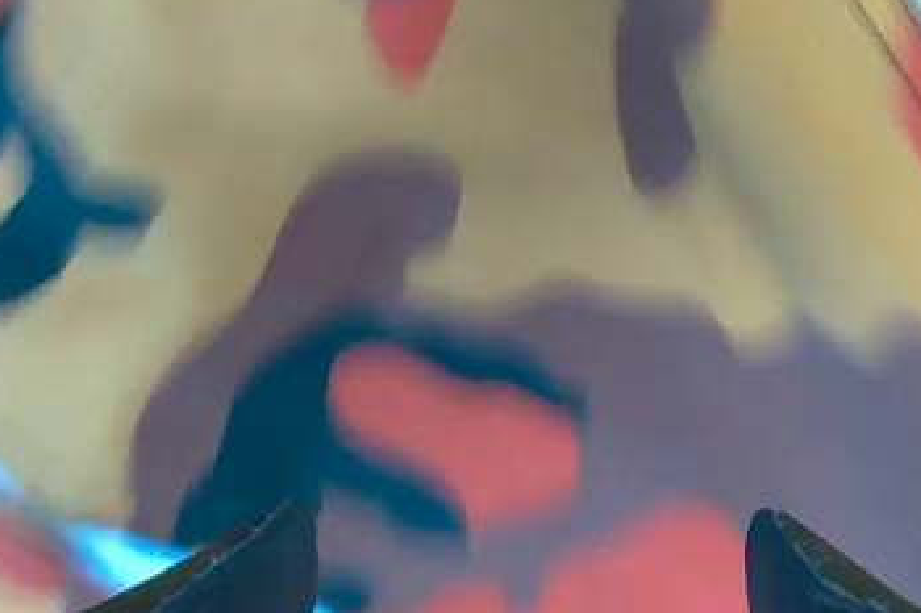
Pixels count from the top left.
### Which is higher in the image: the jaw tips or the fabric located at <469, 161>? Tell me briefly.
The fabric located at <469, 161> is higher in the image.

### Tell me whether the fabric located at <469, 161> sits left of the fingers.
Yes

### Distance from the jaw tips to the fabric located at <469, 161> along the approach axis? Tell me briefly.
7.6 cm ahead.

